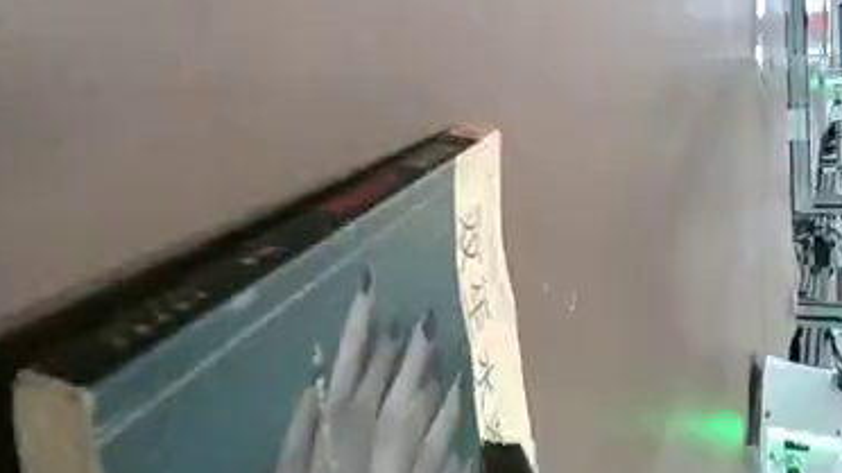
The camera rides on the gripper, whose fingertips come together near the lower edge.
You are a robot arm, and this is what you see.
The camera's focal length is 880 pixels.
tcp to the book @ 293,379 along the approach axis, how far
Round it. Reply in plain English.

About 0.01 metres.

